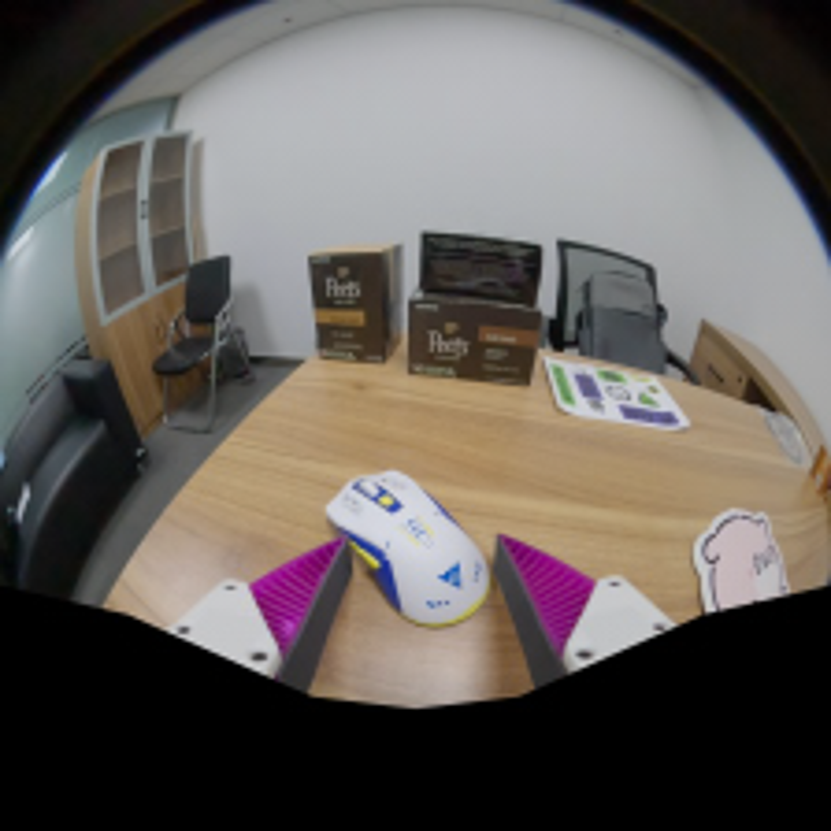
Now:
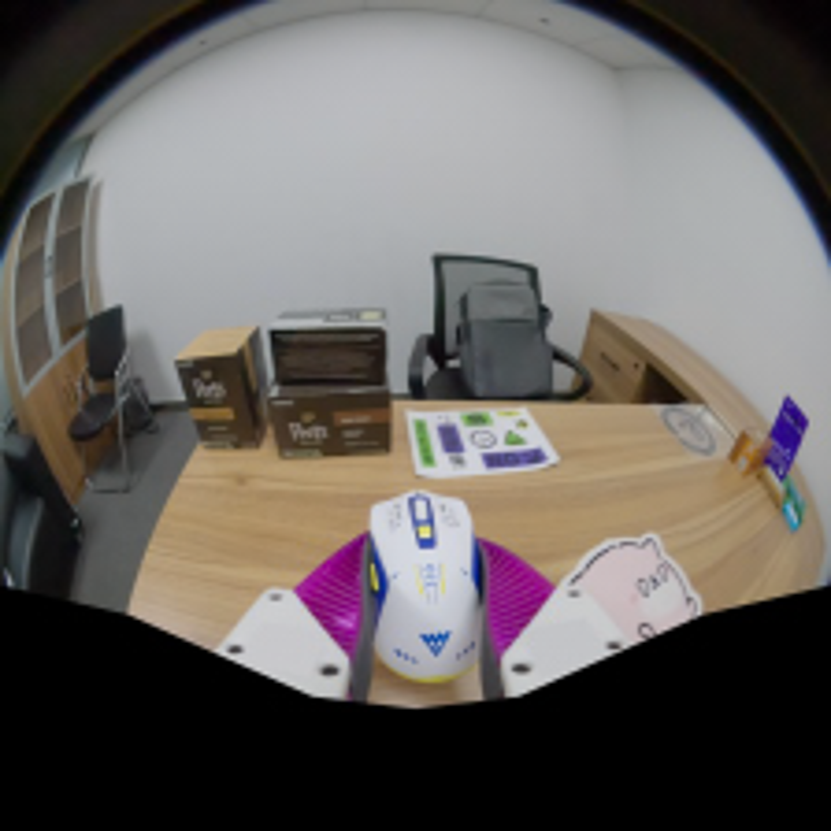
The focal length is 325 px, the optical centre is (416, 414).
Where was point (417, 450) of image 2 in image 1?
[557, 388]
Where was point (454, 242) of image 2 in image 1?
[576, 234]
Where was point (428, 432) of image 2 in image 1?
[566, 377]
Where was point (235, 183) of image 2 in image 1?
[356, 152]
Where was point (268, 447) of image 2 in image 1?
[396, 362]
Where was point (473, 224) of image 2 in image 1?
[594, 219]
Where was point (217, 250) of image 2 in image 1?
[336, 214]
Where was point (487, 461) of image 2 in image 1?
[624, 412]
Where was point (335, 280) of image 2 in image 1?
hidden
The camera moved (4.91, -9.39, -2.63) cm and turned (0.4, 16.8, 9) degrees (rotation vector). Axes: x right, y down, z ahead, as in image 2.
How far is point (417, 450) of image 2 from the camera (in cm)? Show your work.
Same point in image 1: (557, 388)
Lens distortion: too large to triangulate
Depth ≈ 43.0 cm
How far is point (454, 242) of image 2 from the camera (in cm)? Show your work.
Same point in image 1: (576, 234)
Lens distortion: too large to triangulate
Depth ≈ 139.5 cm
